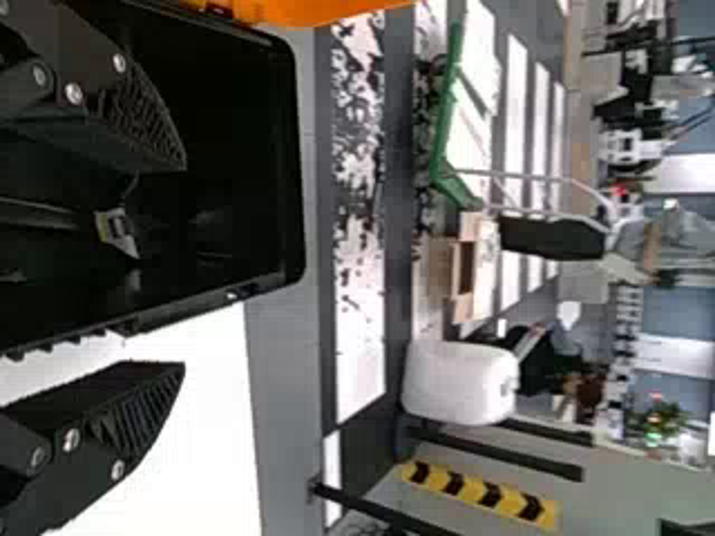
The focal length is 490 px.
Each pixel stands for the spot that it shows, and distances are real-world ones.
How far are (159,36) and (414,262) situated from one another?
237.8 cm

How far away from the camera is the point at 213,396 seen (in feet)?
1.616

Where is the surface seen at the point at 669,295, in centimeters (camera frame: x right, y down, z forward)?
(752.8, 67.4, 1177.2)

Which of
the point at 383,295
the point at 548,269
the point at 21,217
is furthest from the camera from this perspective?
the point at 548,269

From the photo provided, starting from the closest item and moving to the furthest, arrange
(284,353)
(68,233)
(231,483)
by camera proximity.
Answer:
(68,233) → (231,483) → (284,353)

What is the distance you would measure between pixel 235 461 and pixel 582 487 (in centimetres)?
242.4

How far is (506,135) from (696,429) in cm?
1006.5

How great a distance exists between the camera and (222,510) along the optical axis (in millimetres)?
513

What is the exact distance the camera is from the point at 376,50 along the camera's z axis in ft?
7.049

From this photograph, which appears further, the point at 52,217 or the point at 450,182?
the point at 450,182

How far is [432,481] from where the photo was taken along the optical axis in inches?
100.95

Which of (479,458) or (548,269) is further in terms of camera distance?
(548,269)

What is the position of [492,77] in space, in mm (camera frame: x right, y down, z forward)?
(803, -1141, 2886)

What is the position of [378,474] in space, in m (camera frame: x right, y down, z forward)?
(0.105, 1.036, 2.428)

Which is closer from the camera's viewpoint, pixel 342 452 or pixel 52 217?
pixel 52 217

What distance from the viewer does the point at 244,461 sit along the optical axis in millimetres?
536

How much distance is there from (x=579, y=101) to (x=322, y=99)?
5.368 m

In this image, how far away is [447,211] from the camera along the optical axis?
2989 mm

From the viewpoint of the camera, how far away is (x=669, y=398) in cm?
1126.0

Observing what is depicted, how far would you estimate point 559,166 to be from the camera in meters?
5.895

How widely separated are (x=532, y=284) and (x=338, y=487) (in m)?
3.633

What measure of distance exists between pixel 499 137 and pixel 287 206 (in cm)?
369.4

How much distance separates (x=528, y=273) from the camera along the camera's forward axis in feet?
15.967
